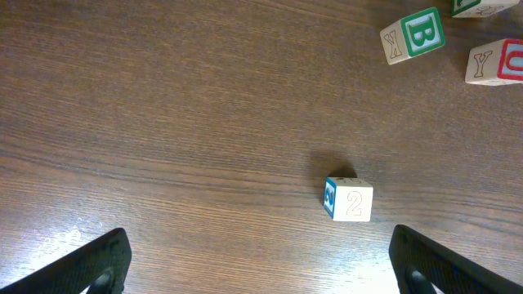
Compared with the pale block at (494, 66), is the number block at (347, 200) on the right or the left in the picture?
(A) right
(B) left
B
Given the number block at (347, 200), is the pale block at (494, 66) down or up from it in the picture?
(A) up
(B) down
A
